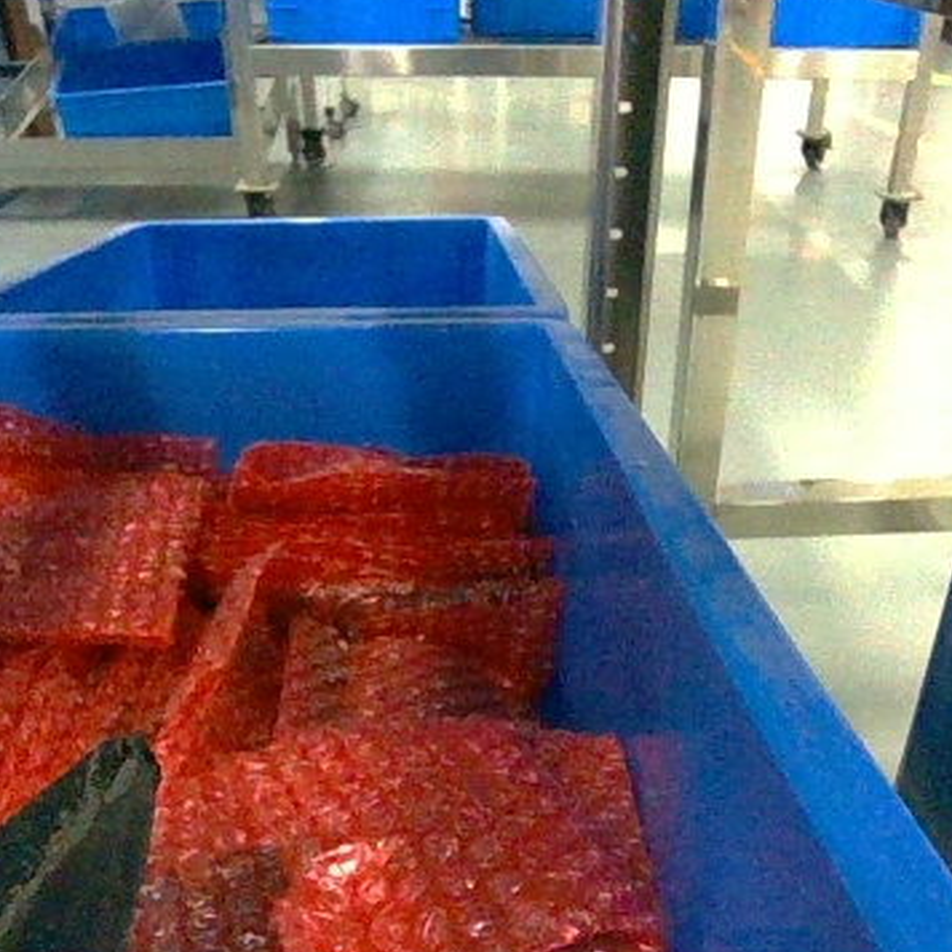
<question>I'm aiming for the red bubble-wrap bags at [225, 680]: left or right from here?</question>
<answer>With the gripper as reference, the red bubble-wrap bags at [225, 680] sits to the left.</answer>
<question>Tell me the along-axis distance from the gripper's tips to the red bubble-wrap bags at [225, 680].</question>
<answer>Moving straight along its axis, the tool tip reaches the level of the red bubble-wrap bags at [225, 680] after 206 millimeters.</answer>
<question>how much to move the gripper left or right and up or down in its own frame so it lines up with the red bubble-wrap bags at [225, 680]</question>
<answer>To center the red bubble-wrap bags at [225, 680] on the tool axis, the gripper moves 98 millimeters to the left and 148 millimeters down.</answer>
